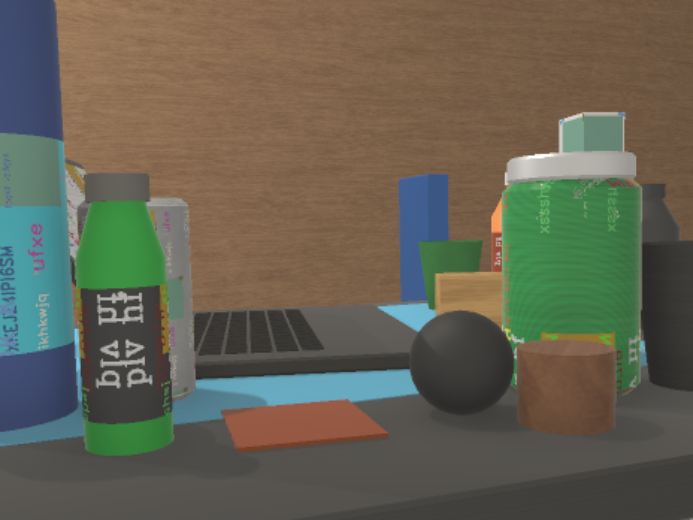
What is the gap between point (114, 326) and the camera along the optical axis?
32.9cm

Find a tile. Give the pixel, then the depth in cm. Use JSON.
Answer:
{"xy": [299, 425], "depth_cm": 36.8}

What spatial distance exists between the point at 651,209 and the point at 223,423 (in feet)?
1.566

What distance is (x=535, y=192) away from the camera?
0.415 metres

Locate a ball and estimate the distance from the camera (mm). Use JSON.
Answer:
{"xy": [462, 362], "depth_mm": 366}

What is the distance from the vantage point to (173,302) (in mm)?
426

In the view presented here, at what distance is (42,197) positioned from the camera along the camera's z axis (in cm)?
38.9

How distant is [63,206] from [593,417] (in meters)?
0.304

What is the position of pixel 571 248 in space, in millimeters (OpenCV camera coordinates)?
(124, -6, 407)

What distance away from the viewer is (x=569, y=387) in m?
0.350

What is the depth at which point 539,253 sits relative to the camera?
0.415 m

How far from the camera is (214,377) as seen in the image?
496 millimetres

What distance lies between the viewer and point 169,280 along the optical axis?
1.390 ft

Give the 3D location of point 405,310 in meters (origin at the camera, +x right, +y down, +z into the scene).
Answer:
(0.070, 0.060, 0.872)

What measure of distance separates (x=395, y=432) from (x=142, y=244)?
153 millimetres
